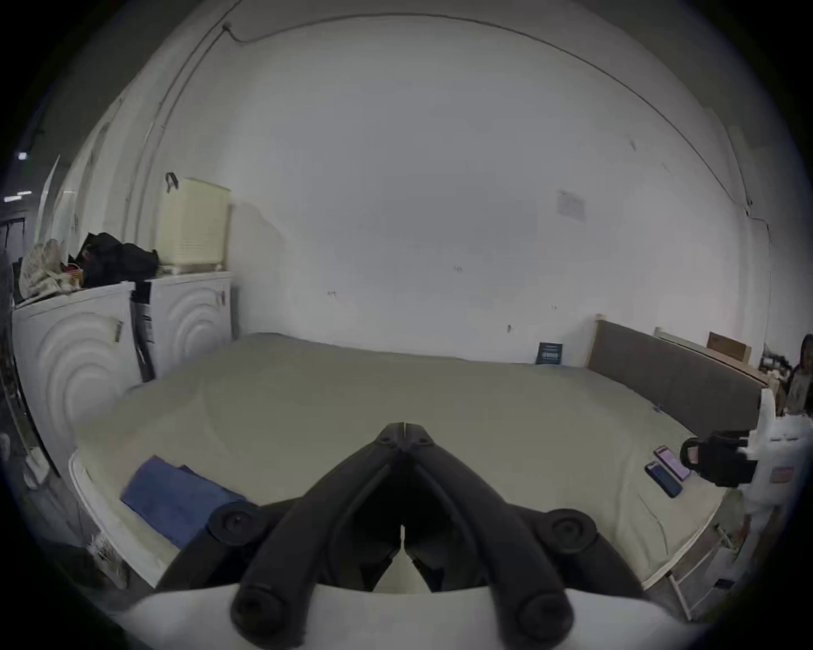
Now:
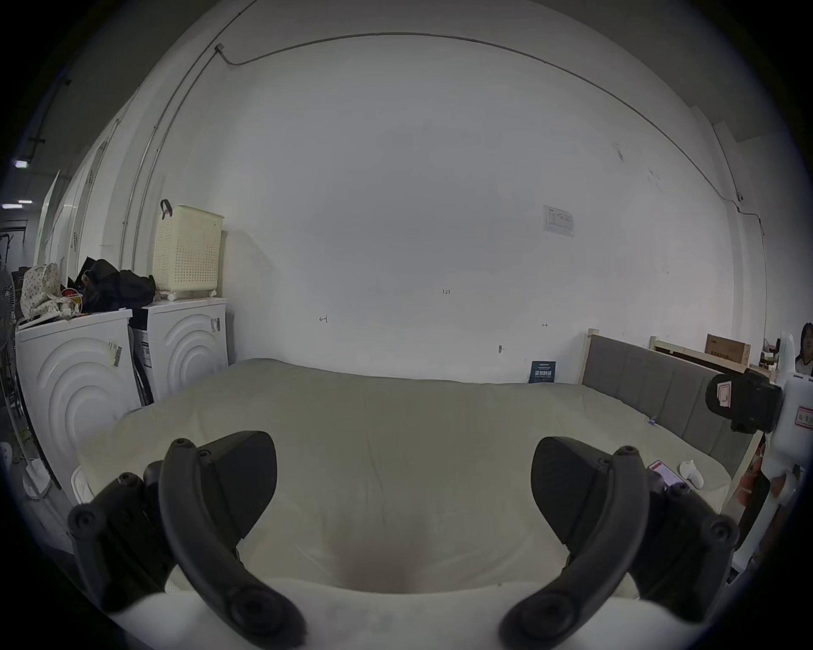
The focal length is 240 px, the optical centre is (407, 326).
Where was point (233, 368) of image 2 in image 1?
[238, 343]
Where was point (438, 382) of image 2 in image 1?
[447, 359]
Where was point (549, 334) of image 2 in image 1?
[557, 317]
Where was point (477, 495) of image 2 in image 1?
[493, 470]
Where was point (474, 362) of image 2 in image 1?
[483, 341]
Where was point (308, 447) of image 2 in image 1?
[320, 420]
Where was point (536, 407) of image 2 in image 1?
[544, 387]
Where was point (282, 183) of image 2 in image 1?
[291, 155]
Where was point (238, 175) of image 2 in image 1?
[245, 148]
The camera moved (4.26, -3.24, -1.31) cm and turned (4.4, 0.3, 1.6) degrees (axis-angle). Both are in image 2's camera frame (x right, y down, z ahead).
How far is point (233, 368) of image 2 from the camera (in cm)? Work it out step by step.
In image 1: (238, 343)
Lens distortion: too large to triangulate
Estimated depth ≈ 98.1 cm
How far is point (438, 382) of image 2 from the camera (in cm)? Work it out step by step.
In image 1: (447, 359)
Lens distortion: small
With the camera's turn undone = (447, 359) rotated by (-4.4, -0.3, -1.6) degrees = (447, 377)
Shift in x = 447 − 438 = 9 px, too small to triangulate
Estimated depth ≈ 119.8 cm
